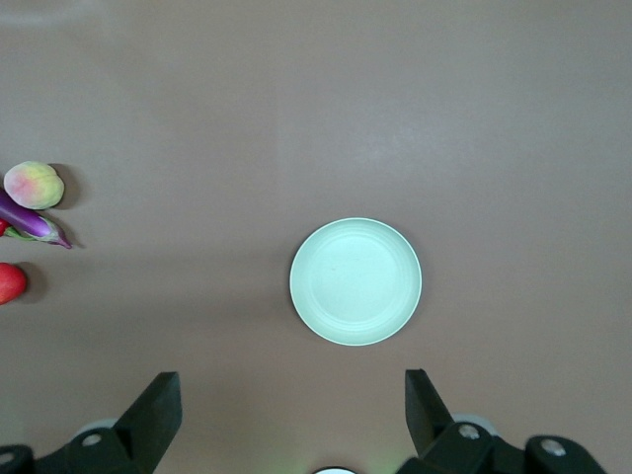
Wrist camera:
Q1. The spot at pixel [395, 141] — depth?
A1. 0.646m.

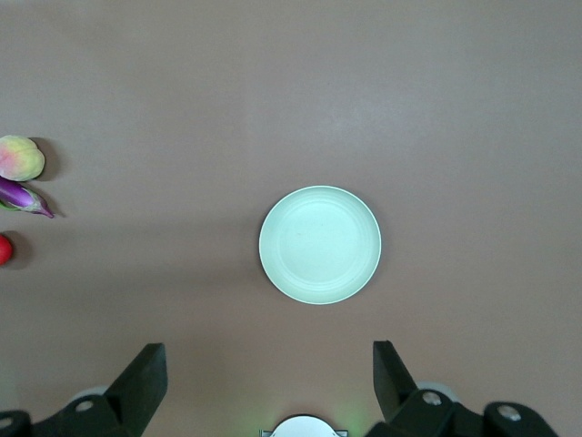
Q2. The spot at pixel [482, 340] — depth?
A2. 0.698m.

